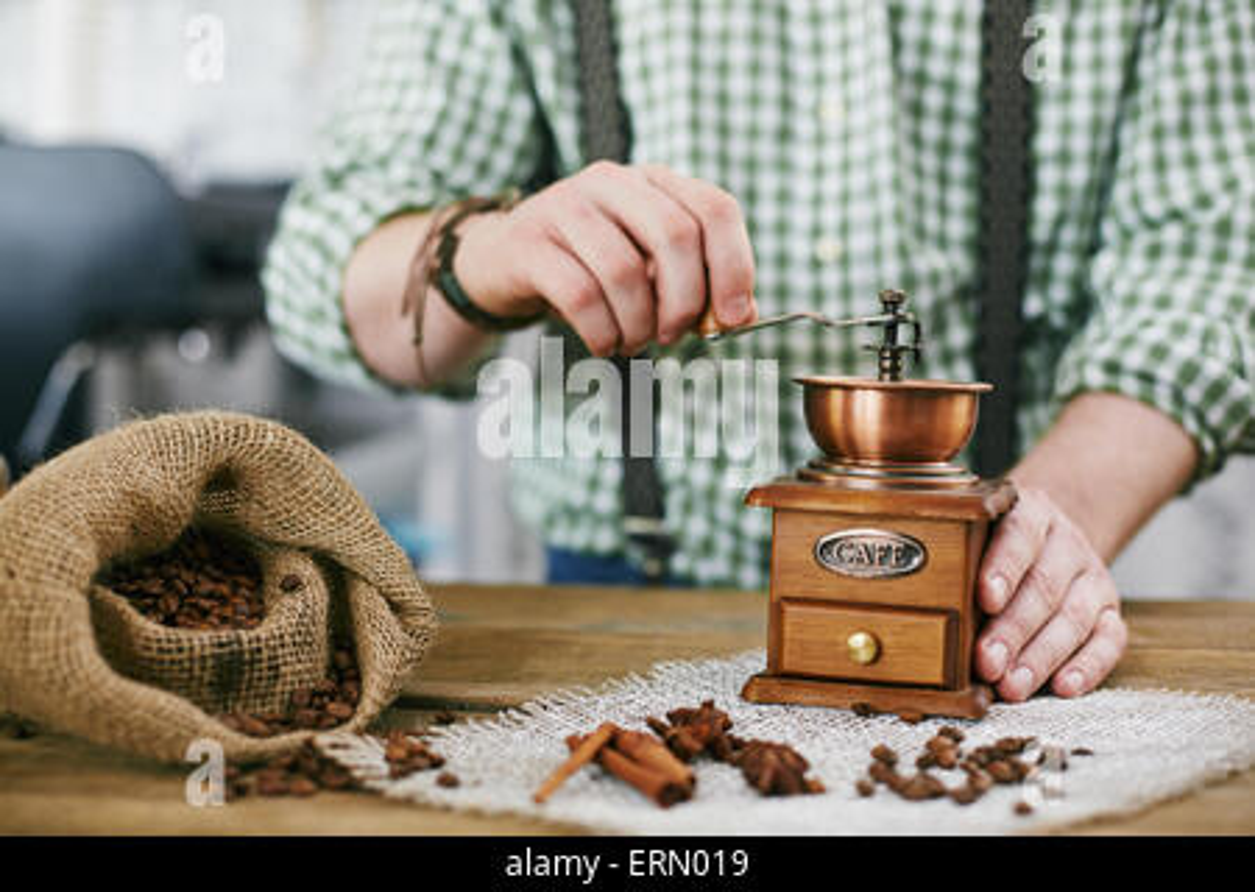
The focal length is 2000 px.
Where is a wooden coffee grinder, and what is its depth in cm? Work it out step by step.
Pixel: (882, 542)
Edges: (865, 709), (904, 296)
Span in pixels = sqrt((904 - 865)^2 + (709 - 296)^2) = 415 px
Actual span ≈ 19.5 cm
Distance from the camera = focal length * actual span / span in pixels = 2000 * 19.5 / 415 = 94.0 cm
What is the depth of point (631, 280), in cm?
97.0
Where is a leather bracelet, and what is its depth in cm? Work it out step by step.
Pixel: (444, 274)
Edges: (419, 344), (458, 202)
Span in pixels = sqrt((458 - 419)^2 + (344 - 202)^2) = 147 px
Actual span ≈ 8.5 cm
Distance from the camera = focal length * actual span / span in pixels = 2000 * 8.5 / 147 = 115.6 cm
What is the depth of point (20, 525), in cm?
84.4
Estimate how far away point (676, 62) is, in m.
1.345
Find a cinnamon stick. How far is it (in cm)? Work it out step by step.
Pixel: (645, 779)
Edges: (598, 756), (687, 798)
Span in pixels = sqrt((687 - 598)^2 + (798 - 756)^2) = 98 px
Actual span ≈ 4.0 cm
Distance from the camera = focal length * actual span / span in pixels = 2000 * 4.0 / 98 = 81.6 cm
